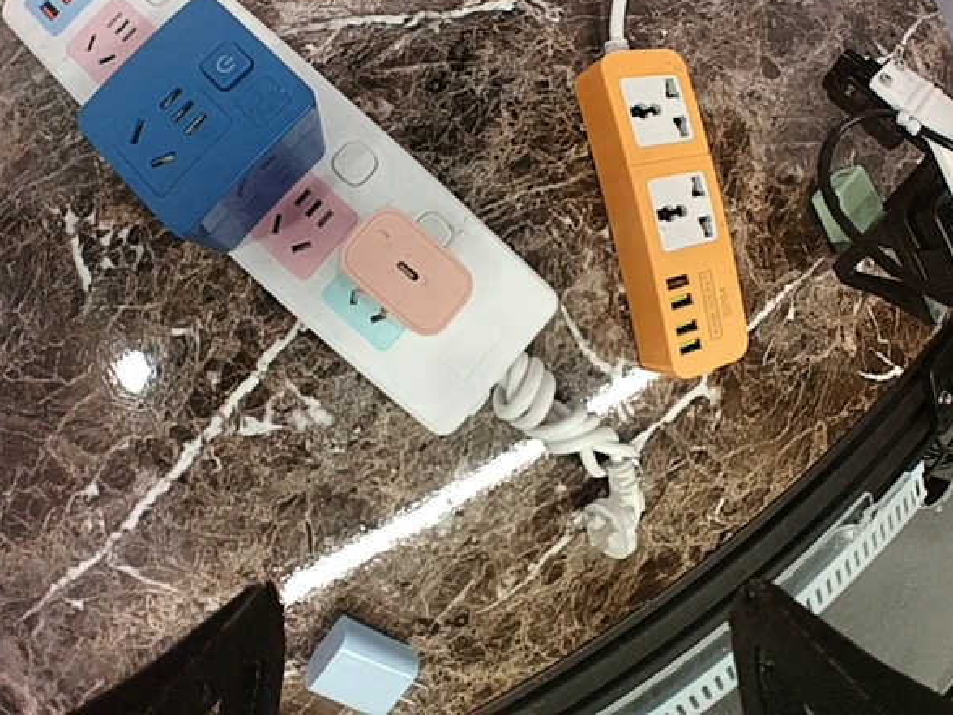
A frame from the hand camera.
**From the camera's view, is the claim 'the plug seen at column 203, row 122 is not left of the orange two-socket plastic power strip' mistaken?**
Yes.

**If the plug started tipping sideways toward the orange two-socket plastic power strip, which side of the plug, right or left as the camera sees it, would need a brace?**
Right.

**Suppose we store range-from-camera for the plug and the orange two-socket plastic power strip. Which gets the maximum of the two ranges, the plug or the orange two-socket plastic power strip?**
The orange two-socket plastic power strip.

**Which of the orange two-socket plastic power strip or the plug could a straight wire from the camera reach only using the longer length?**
The orange two-socket plastic power strip.

